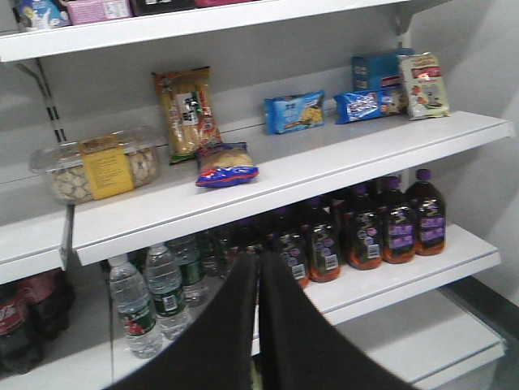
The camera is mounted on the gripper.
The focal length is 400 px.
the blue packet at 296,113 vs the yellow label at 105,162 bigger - the blue packet
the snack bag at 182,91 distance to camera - 90 centimeters
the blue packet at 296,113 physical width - 9 centimeters
